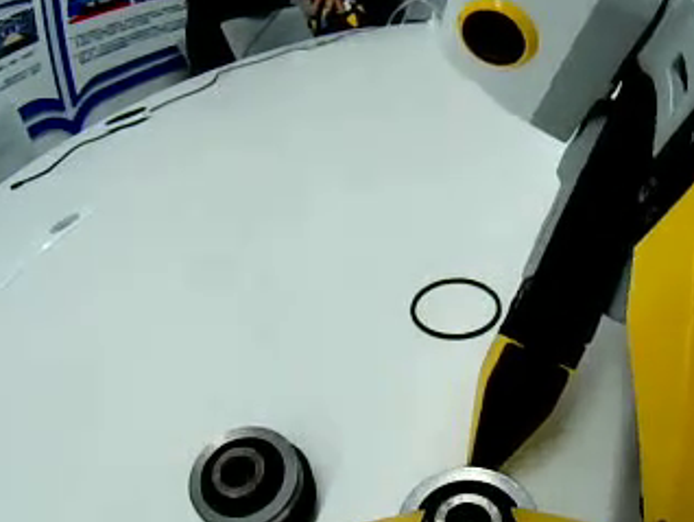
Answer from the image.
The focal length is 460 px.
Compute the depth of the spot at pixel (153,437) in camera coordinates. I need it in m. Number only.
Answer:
0.184
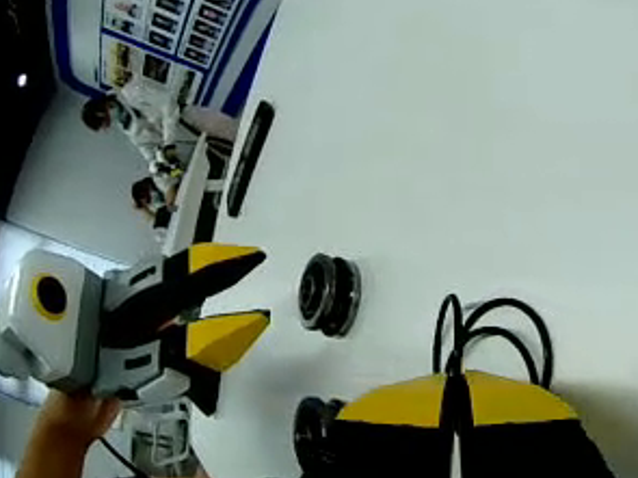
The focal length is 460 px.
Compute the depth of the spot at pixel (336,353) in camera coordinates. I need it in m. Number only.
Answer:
0.245
